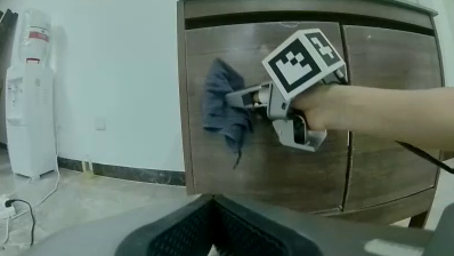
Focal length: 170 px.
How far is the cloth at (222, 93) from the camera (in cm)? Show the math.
Real size ~ 18.4 cm
Opposite edges: (216, 59), (232, 151)
Size in the image = sqrt((232 - 216)**2 + (151 - 59)**2) = 93 px
Depth = focal length * real size / size in the image = 170 * 18.4 / 93 = 33.6 cm
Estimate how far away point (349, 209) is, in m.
0.32
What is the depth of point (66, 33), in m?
1.07
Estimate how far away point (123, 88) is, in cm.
99.1
